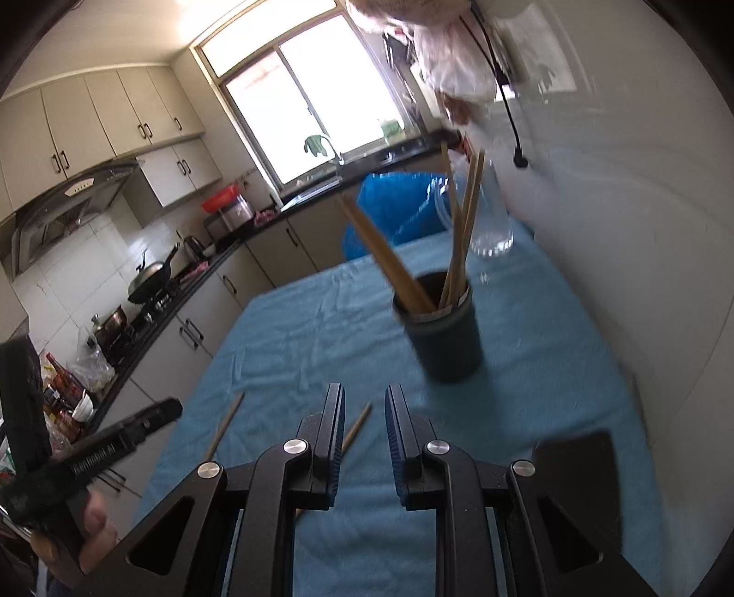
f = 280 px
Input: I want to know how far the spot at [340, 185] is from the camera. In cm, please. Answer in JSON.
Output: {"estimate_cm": 146.4}
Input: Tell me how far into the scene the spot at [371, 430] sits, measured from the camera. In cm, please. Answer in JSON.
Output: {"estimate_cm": 28.5}
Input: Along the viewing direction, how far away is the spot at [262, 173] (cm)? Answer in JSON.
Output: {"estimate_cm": 196.1}
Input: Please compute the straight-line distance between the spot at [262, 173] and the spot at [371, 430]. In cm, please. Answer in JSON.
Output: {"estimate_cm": 217.8}
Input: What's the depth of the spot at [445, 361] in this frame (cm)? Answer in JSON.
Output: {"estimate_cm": 27.4}
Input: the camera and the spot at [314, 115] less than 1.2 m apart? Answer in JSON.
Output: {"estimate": false}
